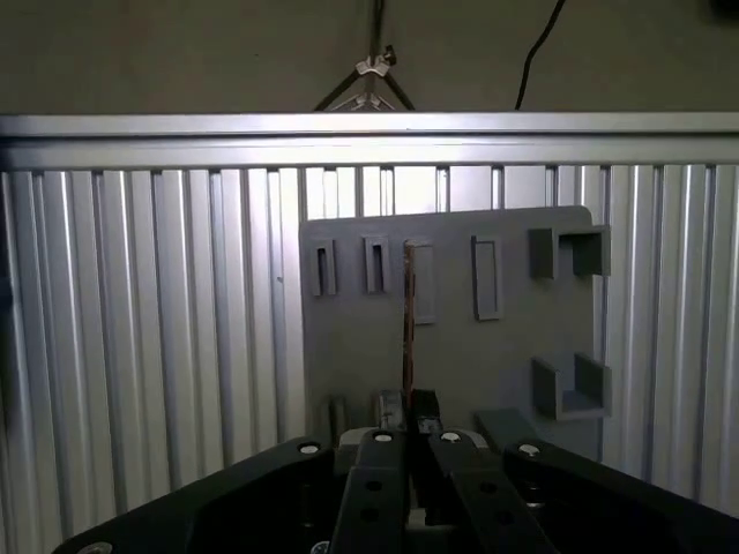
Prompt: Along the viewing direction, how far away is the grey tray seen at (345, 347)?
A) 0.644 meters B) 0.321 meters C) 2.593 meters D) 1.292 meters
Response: B)

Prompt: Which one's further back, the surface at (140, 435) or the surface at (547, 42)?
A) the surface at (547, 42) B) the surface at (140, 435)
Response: A)

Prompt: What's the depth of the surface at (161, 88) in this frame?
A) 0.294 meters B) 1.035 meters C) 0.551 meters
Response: B)

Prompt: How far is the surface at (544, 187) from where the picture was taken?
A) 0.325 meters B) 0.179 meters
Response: A)

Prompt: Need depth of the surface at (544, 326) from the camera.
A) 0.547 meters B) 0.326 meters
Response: B)

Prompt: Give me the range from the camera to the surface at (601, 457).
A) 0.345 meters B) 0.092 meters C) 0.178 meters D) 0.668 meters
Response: A)

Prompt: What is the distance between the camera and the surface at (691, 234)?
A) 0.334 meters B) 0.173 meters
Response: A)

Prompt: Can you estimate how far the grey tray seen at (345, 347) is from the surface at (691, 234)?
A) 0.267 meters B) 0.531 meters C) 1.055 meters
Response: A)

